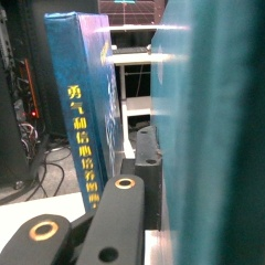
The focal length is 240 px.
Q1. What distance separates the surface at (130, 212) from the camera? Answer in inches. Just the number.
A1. 2.6

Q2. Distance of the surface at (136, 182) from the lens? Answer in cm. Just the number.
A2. 7.8

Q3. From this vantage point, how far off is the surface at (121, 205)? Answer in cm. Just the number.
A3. 6.8

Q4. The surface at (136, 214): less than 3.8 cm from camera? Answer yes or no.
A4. No.

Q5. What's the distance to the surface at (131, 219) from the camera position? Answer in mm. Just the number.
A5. 63

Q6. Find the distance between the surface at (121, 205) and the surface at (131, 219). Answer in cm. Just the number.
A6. 0.6

